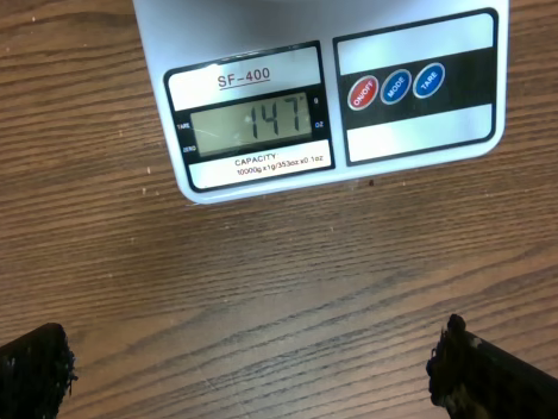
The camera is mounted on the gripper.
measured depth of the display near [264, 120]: 17.3 cm.
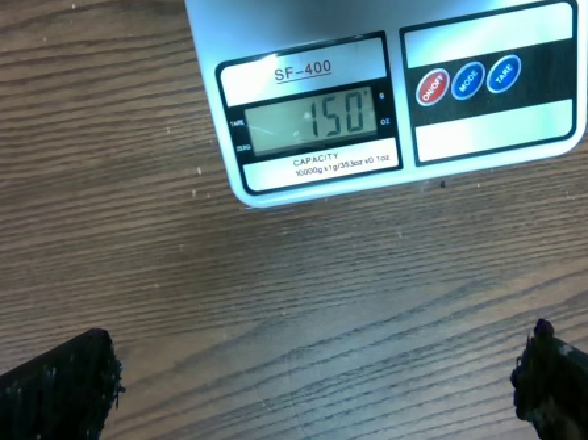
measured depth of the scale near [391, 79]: 17.1 cm.
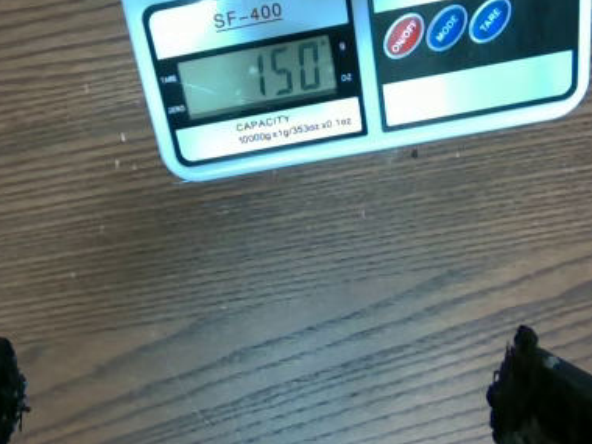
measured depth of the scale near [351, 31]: 16.8 cm.
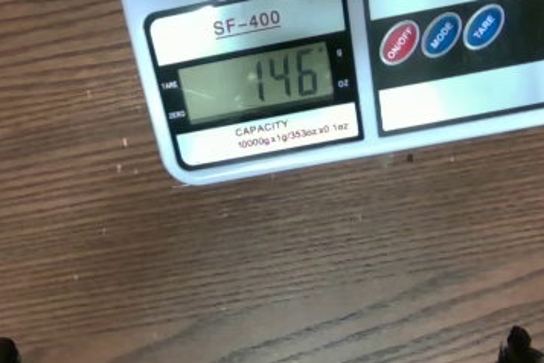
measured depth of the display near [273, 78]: 17.3 cm.
